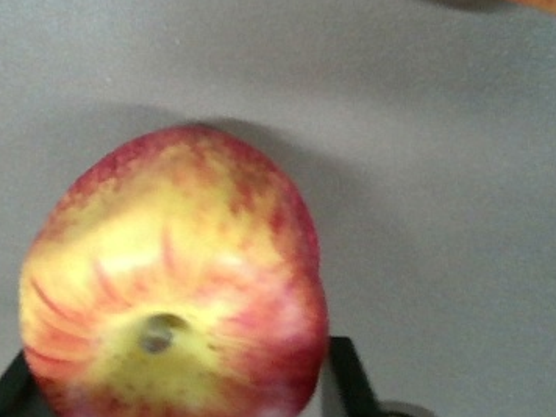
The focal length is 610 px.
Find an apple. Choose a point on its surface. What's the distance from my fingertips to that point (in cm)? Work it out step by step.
Where the fingertips would meet: pixel (190, 382), depth ≈ 16.4 cm
Apple: pixel (172, 310), depth ≈ 11.7 cm
Forward = object depth - fingertip depth = 11.7 - 16.4 = -4.7 cm
Right of the fingertips ≈ 0.0 cm
Down from the fingertips ≈ -3.2 cm
Straight-line distance = √(forward² + right² + down²) = √((-4.7)² + 0.0² + (-3.2)²) = 5.7 cm
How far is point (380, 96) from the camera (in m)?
0.165
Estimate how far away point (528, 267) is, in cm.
17.5
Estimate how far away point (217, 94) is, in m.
0.169
